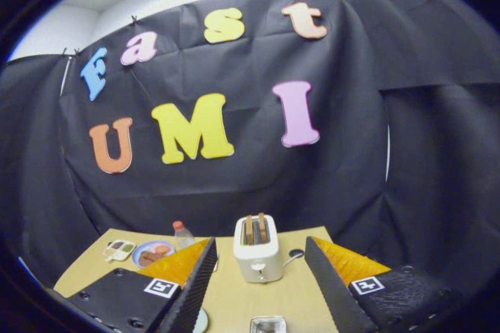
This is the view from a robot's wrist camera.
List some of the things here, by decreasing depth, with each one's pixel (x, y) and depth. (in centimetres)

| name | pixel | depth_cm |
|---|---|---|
| pink letter | [299, 131] | 76.8 |
| yellow letter | [206, 124] | 76.4 |
| orange letter | [100, 132] | 71.9 |
| yellow letter | [222, 25] | 67.0 |
| pink letter | [141, 48] | 65.1 |
| plate of food | [147, 253] | 55.7 |
| white toaster | [256, 248] | 43.2 |

